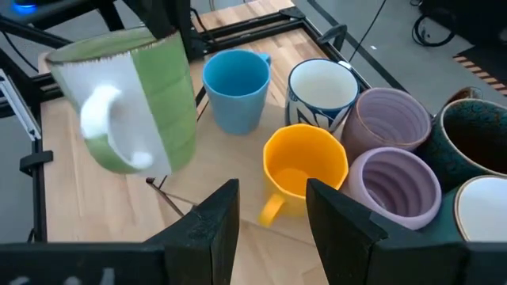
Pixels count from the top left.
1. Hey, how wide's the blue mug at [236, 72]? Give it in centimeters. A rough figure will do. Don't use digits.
Eight centimetres
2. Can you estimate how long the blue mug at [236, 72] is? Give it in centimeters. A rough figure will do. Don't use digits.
Twelve centimetres
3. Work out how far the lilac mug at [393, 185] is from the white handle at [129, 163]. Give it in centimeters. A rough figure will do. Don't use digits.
Twenty-seven centimetres
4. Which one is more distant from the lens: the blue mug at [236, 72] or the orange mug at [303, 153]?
The blue mug
